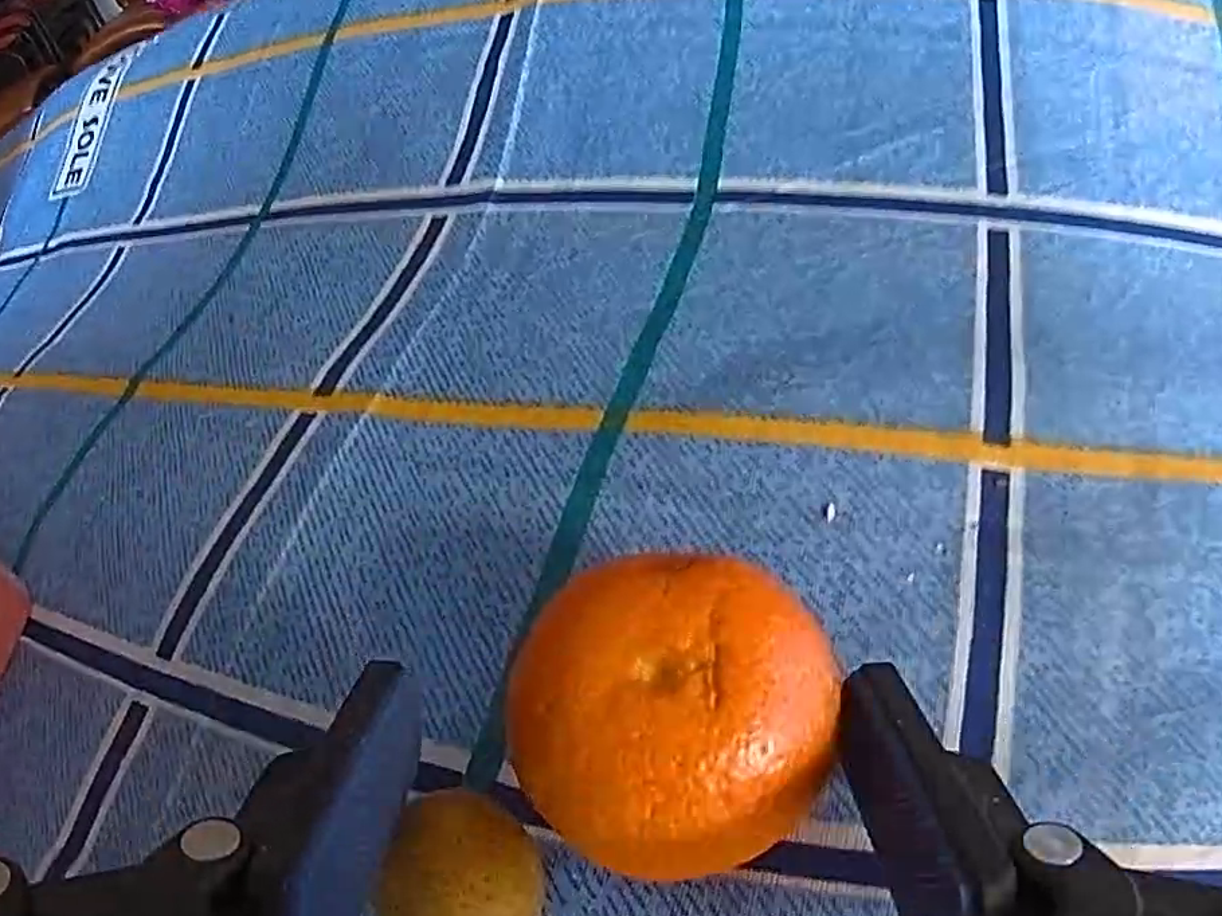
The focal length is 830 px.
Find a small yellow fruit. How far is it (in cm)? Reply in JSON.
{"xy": [462, 887], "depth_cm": 9.7}
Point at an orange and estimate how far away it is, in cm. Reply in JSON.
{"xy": [670, 704], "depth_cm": 9.6}
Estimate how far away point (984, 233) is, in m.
0.186
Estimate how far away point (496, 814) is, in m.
0.106
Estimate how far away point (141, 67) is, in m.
0.310
